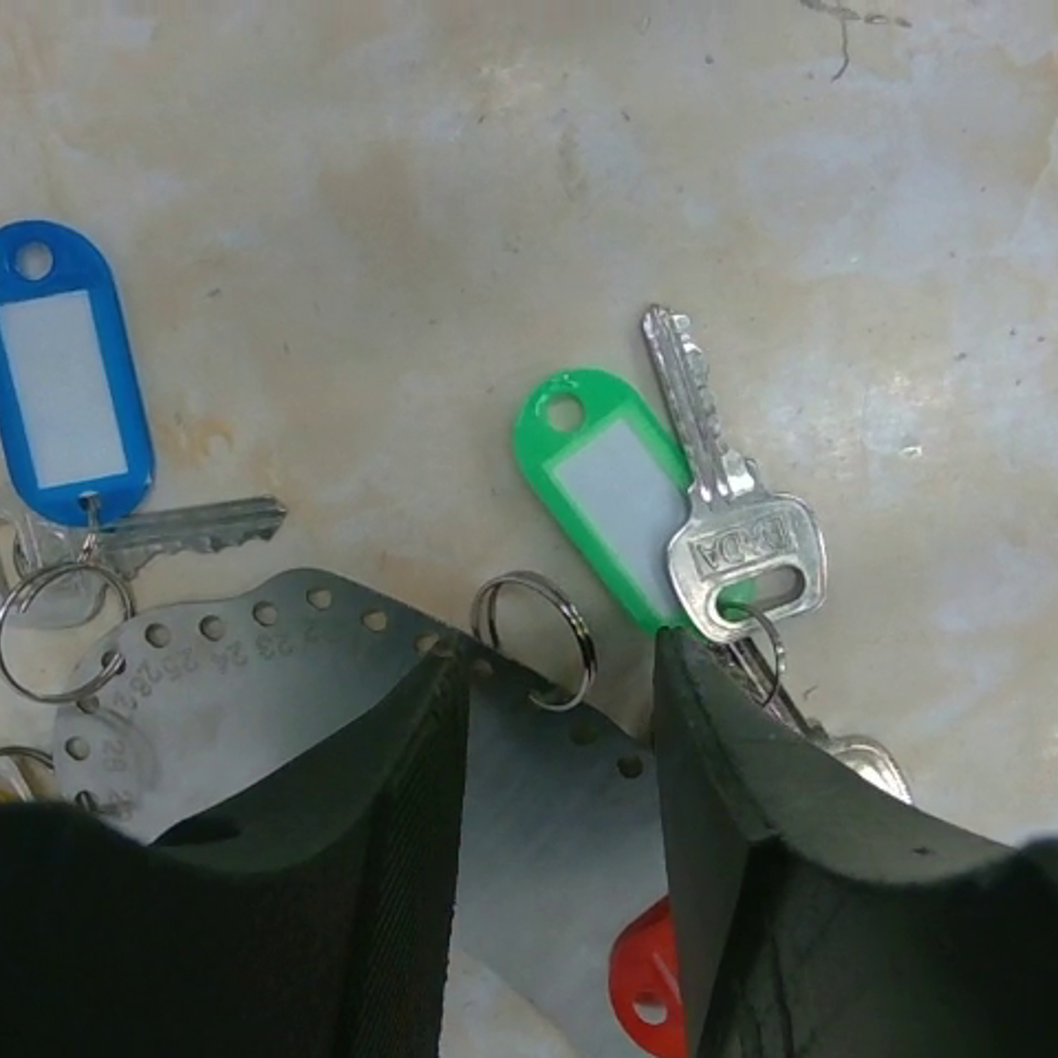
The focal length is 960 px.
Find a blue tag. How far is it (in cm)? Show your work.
Position in the image: (40, 285)
Edge pixels: (22, 220), (90, 498)
Size in the image = sqrt((90 - 22)^2 + (498 - 220)^2) = 286 px
Physical size ≈ 4.5 cm
Depth = focal length * physical size / size in the image = 960 * 4.5 / 286 = 15.1 cm
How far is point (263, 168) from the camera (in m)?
0.148
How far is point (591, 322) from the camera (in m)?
0.149
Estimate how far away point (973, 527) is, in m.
0.151
